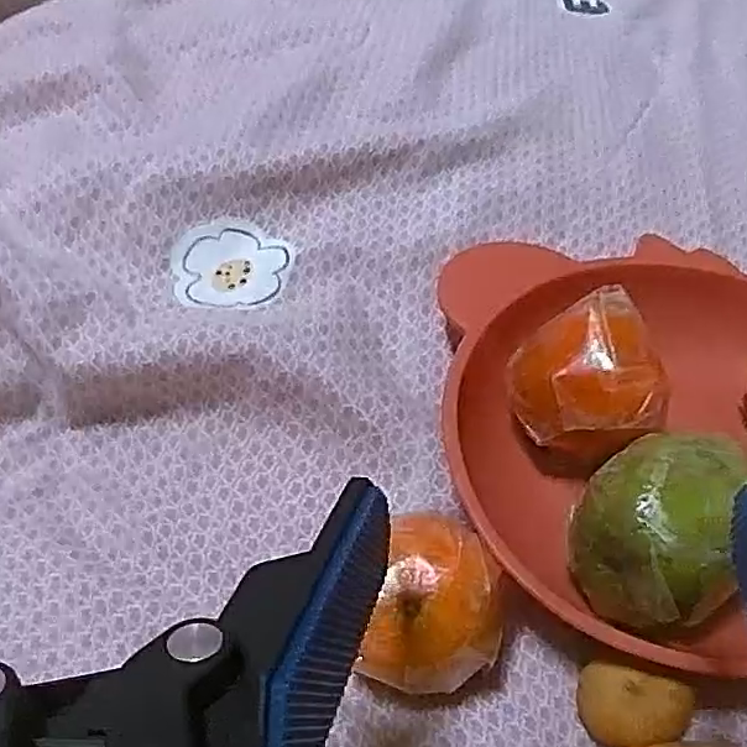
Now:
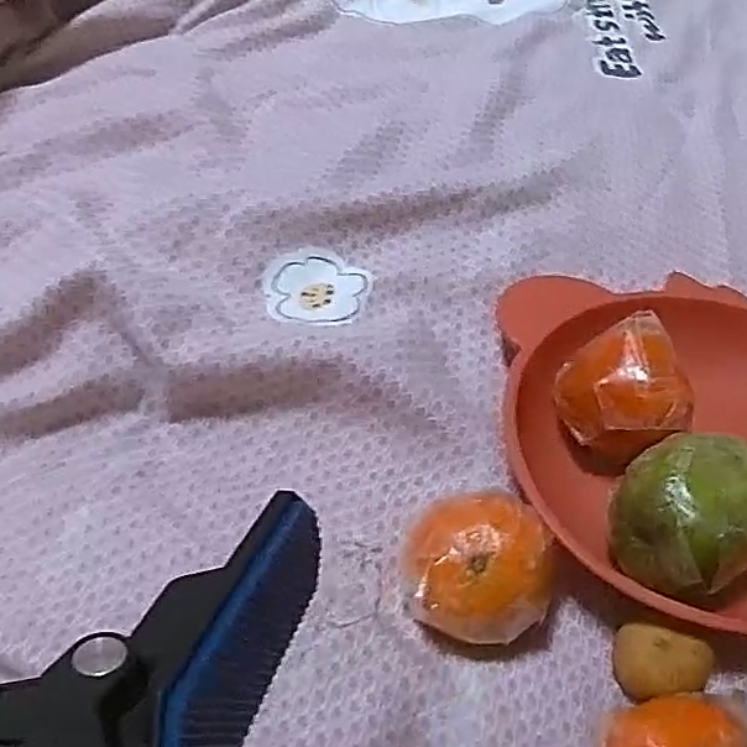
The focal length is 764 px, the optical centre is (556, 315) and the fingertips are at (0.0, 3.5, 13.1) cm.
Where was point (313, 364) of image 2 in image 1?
[222, 358]
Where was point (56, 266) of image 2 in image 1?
out of view
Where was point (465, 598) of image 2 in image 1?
[397, 647]
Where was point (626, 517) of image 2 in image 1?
[590, 541]
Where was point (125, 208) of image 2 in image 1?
[22, 183]
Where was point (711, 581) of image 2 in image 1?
[690, 615]
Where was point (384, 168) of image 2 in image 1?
[313, 123]
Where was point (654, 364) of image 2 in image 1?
[623, 349]
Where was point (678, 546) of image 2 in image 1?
[652, 576]
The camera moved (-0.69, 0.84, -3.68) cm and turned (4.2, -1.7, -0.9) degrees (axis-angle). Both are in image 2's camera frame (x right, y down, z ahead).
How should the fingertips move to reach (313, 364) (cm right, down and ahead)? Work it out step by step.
Match in image 1: (222, 358)
Lens distortion: too large to triangulate
Depth ≈ 21.6 cm
Right of the camera ≈ -7.1 cm
Down from the camera ≈ 1.4 cm
From the fingertips = (right, down, depth) - fingertips = (-7.1, 1.4, 21.6) - (0.0, 3.5, 13.1) = (-7.1, -2.1, 8.5) cm
Is that point where the fingertips would close? no
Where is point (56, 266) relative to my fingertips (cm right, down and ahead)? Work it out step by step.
Match in image 1: out of view, so can't triangulate
Depth ≈ 19.8 cm
Right of the camera ≈ -15.4 cm
Down from the camera ≈ -1.5 cm
From the fingertips = (right, down, depth) - fingertips = (-15.4, -1.5, 19.8) - (0.0, 3.5, 13.1) = (-15.4, -5.0, 6.7) cm
Is that point where the fingertips would close? no
